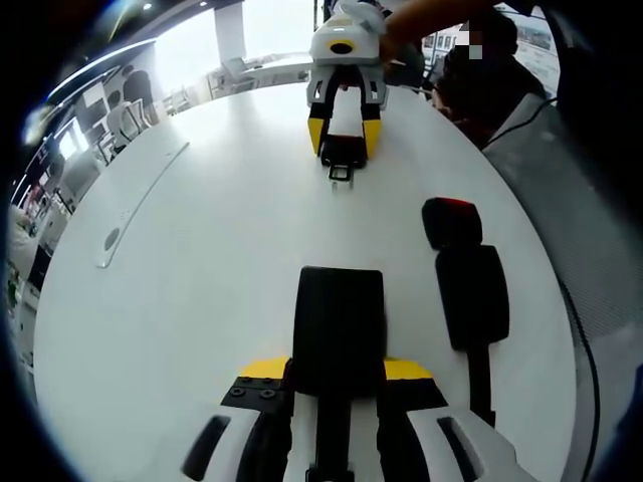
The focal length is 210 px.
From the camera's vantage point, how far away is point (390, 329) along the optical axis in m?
0.14

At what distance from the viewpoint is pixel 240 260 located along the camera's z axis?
16.7cm

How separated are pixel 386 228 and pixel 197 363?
0.19 meters

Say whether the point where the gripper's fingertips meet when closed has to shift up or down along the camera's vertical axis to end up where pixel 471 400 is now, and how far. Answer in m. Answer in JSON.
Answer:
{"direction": "down", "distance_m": 0.038}

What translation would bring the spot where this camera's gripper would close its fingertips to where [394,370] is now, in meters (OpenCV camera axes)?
(0.026, -0.005, -0.027)

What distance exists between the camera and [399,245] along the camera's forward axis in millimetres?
173

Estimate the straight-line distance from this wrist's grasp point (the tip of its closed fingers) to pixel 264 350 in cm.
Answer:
5.1

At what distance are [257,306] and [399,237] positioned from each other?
5.04 inches

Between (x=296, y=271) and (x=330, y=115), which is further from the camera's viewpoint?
(x=330, y=115)

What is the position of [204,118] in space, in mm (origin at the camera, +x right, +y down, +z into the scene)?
(-354, -383, 413)

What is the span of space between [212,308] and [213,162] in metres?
0.23

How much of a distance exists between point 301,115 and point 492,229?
370 millimetres

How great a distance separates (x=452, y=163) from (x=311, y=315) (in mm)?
288

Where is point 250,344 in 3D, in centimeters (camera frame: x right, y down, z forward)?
(-5.6, 5.9, 13.0)

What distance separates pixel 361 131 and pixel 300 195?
180 mm

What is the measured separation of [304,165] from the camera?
0.780ft

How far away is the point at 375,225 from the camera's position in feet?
0.61

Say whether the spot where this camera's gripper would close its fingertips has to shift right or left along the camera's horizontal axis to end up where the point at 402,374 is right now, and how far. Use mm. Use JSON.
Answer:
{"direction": "right", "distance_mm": 28}

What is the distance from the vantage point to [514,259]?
0.16m

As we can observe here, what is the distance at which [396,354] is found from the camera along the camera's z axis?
126mm

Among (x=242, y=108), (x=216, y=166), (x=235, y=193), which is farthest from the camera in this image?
(x=242, y=108)

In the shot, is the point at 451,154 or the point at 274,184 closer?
the point at 274,184

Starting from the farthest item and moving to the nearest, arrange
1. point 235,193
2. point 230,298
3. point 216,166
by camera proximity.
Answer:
point 216,166 > point 235,193 > point 230,298

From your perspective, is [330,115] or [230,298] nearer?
[230,298]

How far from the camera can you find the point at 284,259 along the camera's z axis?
0.547ft

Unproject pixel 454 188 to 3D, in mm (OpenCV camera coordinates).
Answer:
(148, -85, 219)

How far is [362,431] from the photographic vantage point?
3.89 inches
